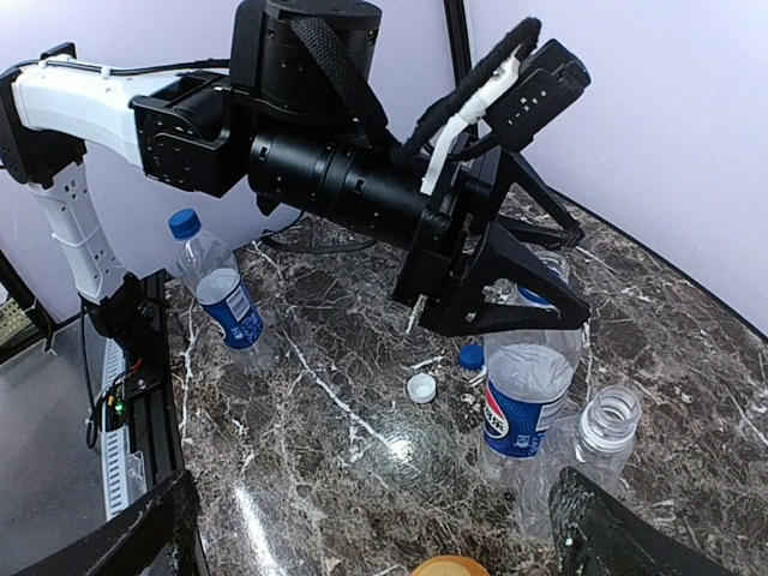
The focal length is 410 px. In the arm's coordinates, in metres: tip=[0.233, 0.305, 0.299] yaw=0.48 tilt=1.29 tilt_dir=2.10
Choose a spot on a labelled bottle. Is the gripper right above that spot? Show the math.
Labelled bottle: pixel (207, 263)
Where the gripper would land: below the picture
Gap right in the picture: about -0.187 m
Gap up in the picture: about 0.272 m
Picture right, in the arm's axes = (cos(yaw), sin(yaw)) = (cos(0.48), sin(0.48)) = (0.887, 0.462)
Picture up, in the arm's axes = (-sin(yaw), cos(yaw)) = (-0.462, 0.887)
Move = gap right * picture right + gap up * picture up = -0.187 * (0.887, 0.462) + 0.272 * (-0.462, 0.887) = (-0.292, 0.155) m
Goal = tip + move = (0.233, 0.305) + (-0.292, 0.155) = (-0.059, 0.460) m
Length of the move = sqrt((-0.292)^2 + 0.155^2) = 0.331 m
Lined up (within 0.02 m)? 0.331 >= 0.02, so no
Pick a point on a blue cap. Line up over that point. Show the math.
Blue cap: pixel (185, 225)
Where the gripper would land: below the picture
Gap right in the picture: about -0.193 m
Gap up in the picture: about 0.275 m
Picture right, in the arm's axes = (cos(yaw), sin(yaw)) = (cos(0.48), sin(0.48)) = (0.887, 0.462)
Picture up, in the arm's axes = (-sin(yaw), cos(yaw)) = (-0.462, 0.887)
Move = gap right * picture right + gap up * picture up = -0.193 * (0.887, 0.462) + 0.275 * (-0.462, 0.887) = (-0.298, 0.155) m
Goal = tip + move = (0.233, 0.305) + (-0.298, 0.155) = (-0.065, 0.460) m
Length of the move = sqrt((-0.298)^2 + 0.155^2) = 0.336 m
Lined up to begin with (within 0.02 m)? 0.336 >= 0.02, so no
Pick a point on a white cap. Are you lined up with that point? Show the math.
White cap: pixel (423, 387)
Where the gripper would land: below the picture
Gap right in the picture: about 0.008 m
Gap up in the picture: about 0.224 m
Picture right, in the arm's axes = (cos(yaw), sin(yaw)) = (cos(0.48), sin(0.48)) = (0.887, 0.462)
Picture up, in the arm's axes = (-sin(yaw), cos(yaw)) = (-0.462, 0.887)
Move = gap right * picture right + gap up * picture up = 0.008 * (0.887, 0.462) + 0.224 * (-0.462, 0.887) = (-0.096, 0.202) m
Goal = tip + move = (0.233, 0.305) + (-0.096, 0.202) = (0.137, 0.507) m
Length of the move = sqrt((-0.096)^2 + 0.202^2) = 0.224 m
Lined up (within 0.02 m)? 0.224 >= 0.02, so no
